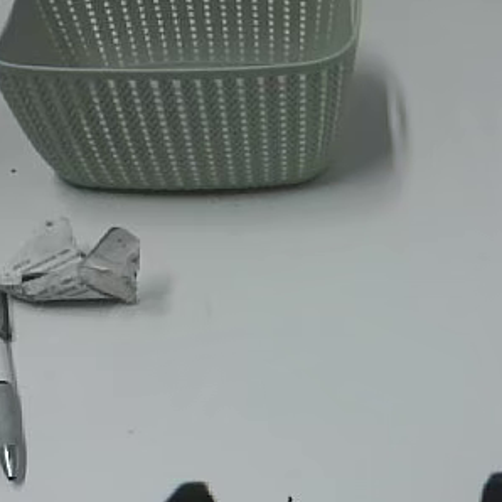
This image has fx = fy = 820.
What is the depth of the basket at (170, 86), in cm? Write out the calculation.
Actual span ~ 18.5 cm
Edges: (0, 92), (346, 92)
Span in the image = 346 - 0 = 346 px
Distance = focal length * actual span / span in the image = 820 * 18.5 / 346 = 43.8 cm
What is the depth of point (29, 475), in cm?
38.0
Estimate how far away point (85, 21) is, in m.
0.545
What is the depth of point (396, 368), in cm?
41.9
